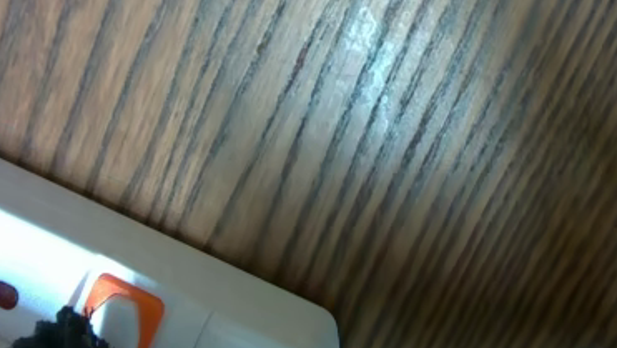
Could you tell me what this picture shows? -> It is a close-up of a striped brown surface with light glinting off it, and the rounded corner of a pale object with an orange part at the lower left.
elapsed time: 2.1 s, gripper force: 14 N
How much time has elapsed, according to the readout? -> The elapsed time is 2.1 s.
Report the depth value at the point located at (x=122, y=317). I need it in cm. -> 11.1cm
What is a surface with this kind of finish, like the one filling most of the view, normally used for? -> setting things on, or as flooring
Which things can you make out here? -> wood-grain surface, pale panel or case, orange piece, small dark red piece, dark jagged shape
